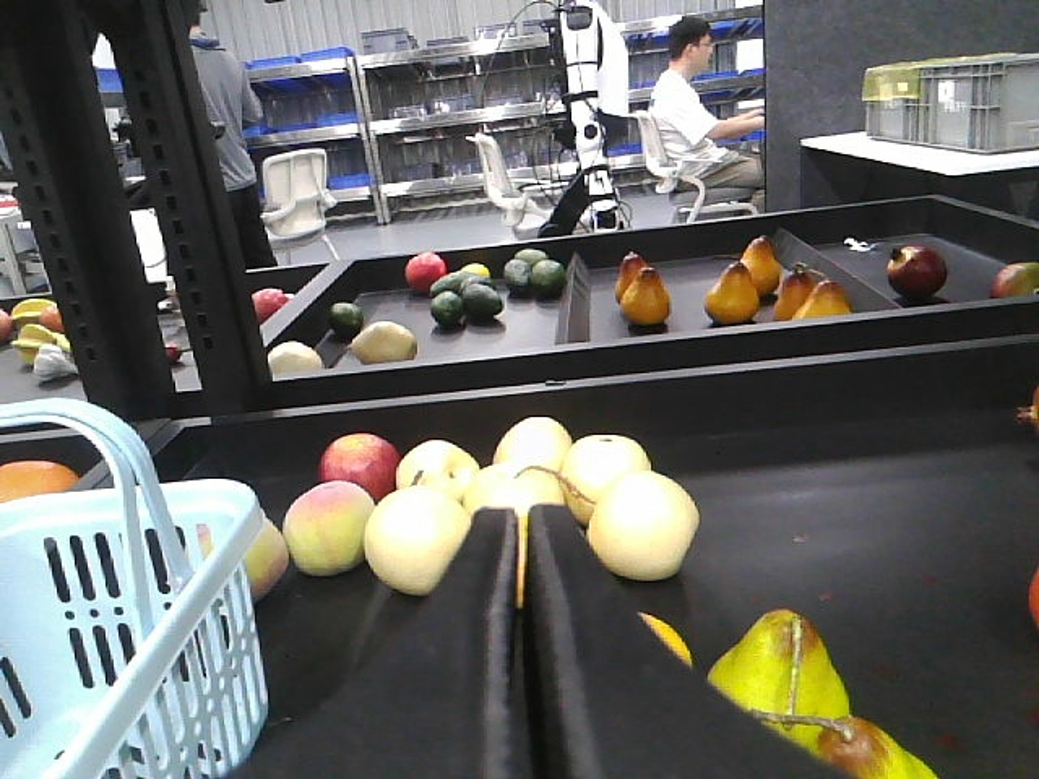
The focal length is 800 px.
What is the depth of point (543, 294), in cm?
144.8
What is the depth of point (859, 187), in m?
2.99
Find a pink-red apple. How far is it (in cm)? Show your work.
Pixel: (327, 520)
Edge pixels: (317, 574), (335, 480)
Apparent size = sqrt((335 - 317)**2 + (574 - 480)**2) = 96 px
Physical size ~ 7.9 cm
Depth = focal length * physical size / apparent size = 800 * 7.9 / 96 = 65.8 cm
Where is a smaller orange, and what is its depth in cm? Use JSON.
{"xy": [44, 479], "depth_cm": 74.6}
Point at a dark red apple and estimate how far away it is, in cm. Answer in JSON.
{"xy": [918, 271], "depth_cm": 114.0}
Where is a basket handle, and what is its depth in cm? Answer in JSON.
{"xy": [127, 458], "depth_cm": 37.1}
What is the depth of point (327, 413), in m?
0.84
